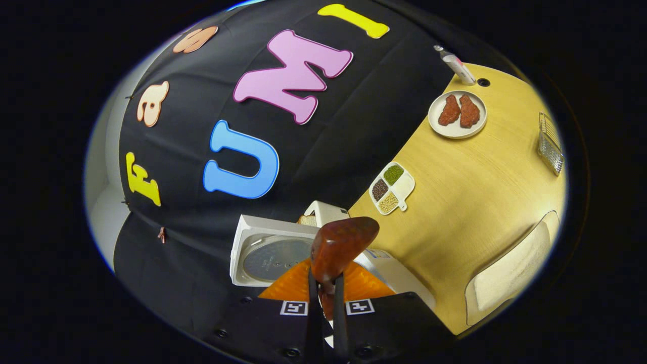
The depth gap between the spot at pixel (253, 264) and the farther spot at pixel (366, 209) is 288 millimetres.
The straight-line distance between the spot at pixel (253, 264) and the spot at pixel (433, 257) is 410 millimetres.
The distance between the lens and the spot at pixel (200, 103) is 367 millimetres.
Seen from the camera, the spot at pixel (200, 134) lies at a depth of 431 millimetres.
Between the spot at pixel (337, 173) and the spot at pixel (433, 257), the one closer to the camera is the spot at pixel (433, 257).
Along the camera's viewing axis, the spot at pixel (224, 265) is 733 millimetres out.
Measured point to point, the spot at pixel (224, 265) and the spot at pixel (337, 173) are 900 millimetres apart.
